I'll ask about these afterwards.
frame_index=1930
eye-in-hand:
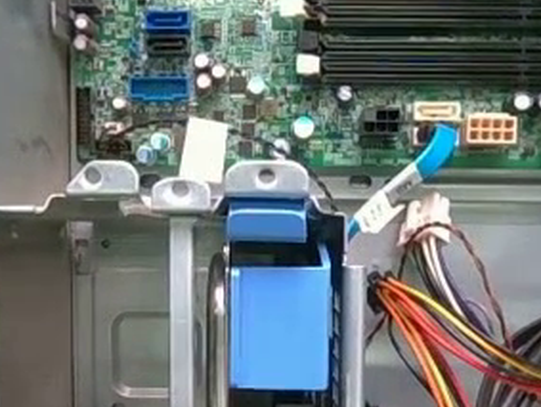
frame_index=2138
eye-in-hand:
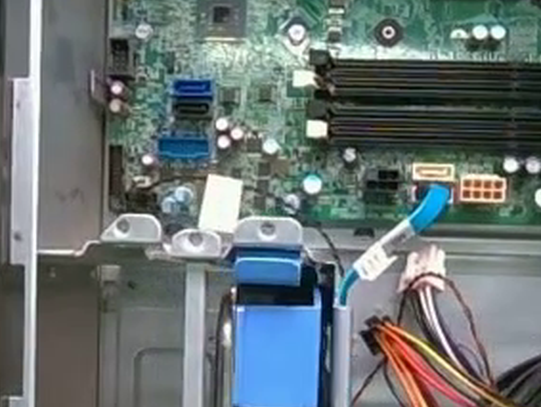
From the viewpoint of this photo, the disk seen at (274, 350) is 18.6 centimetres away.
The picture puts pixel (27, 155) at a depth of 18.3 centimetres.
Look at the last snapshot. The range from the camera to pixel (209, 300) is 19.5 centimetres.
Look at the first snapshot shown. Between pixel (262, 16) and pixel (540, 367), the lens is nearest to pixel (540, 367).
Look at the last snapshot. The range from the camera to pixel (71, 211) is 29.6 centimetres.
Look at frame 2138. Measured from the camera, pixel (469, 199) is 31.8 centimetres away.
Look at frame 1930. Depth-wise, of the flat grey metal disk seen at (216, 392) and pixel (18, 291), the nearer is the flat grey metal disk seen at (216, 392).
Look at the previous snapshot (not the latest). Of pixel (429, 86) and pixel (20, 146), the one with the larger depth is pixel (429, 86).
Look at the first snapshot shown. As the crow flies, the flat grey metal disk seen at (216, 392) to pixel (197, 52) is 17.1 centimetres.
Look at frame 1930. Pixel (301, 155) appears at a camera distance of 30.2 centimetres.
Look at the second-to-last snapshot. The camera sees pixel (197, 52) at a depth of 30.2 centimetres.
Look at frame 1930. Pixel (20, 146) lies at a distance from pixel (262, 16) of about 10.8 centimetres.
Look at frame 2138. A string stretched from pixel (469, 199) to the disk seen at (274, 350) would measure 16.0 centimetres.
